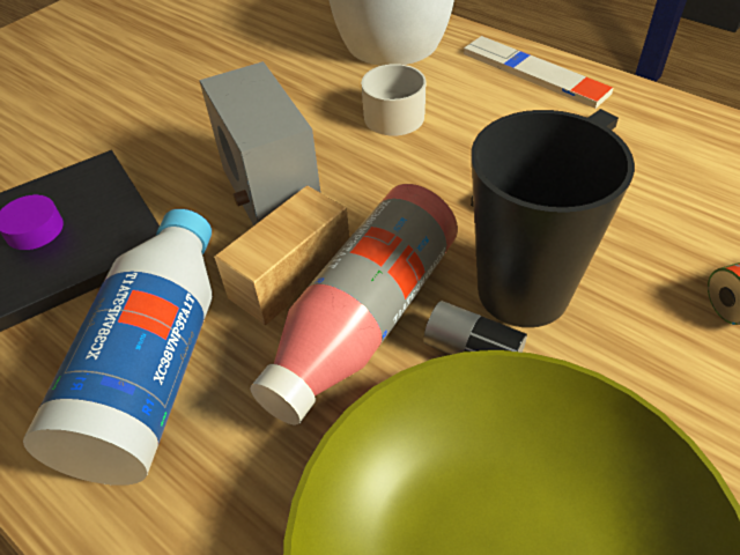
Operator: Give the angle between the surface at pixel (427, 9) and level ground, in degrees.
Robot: 86°
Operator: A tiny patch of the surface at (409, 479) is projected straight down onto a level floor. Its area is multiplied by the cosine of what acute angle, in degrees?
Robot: 25°
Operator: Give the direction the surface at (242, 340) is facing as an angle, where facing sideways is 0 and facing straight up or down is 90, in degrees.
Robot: 90°
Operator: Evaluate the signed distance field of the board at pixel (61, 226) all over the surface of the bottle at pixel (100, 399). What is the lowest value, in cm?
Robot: 1.1 centimeters
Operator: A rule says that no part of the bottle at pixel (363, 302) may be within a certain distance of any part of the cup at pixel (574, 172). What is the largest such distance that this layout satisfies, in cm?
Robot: 1.7 centimeters
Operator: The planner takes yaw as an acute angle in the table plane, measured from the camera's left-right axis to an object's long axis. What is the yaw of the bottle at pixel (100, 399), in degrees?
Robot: 83°
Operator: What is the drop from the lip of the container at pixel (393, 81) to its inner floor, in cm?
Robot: 2.4 centimeters
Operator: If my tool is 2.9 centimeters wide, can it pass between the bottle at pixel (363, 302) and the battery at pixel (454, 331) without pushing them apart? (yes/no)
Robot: No
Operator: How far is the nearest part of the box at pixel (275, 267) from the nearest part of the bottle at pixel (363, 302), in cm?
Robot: 1.1 centimeters
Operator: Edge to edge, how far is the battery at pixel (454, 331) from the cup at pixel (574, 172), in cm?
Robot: 1.3 centimeters
